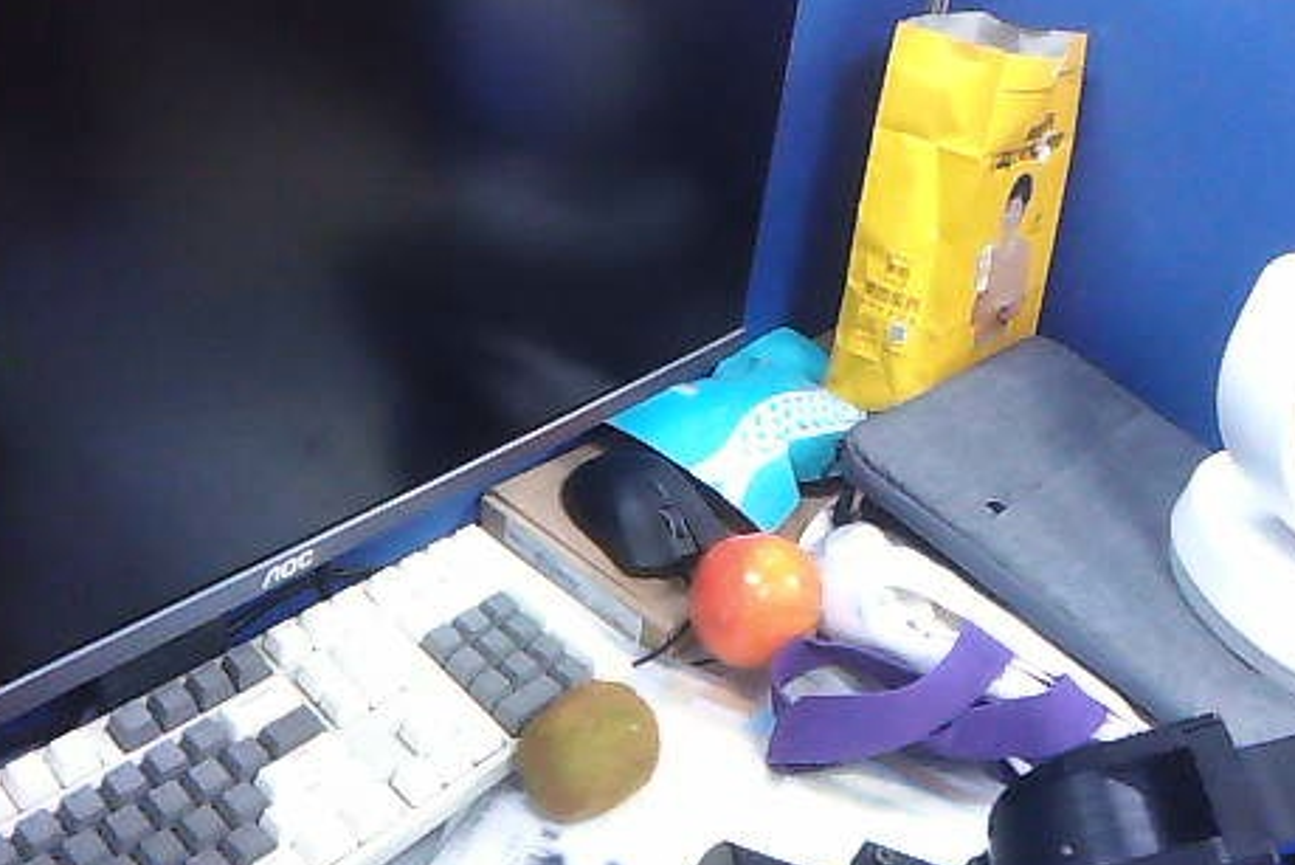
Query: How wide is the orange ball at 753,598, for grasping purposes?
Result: Just about 7.3 centimetres.
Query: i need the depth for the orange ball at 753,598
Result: The depth is 70.6 centimetres.
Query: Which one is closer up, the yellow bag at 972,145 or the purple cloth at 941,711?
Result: The purple cloth, by the look of it.
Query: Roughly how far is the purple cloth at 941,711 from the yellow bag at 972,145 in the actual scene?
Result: Estimated: 37.7 centimetres.
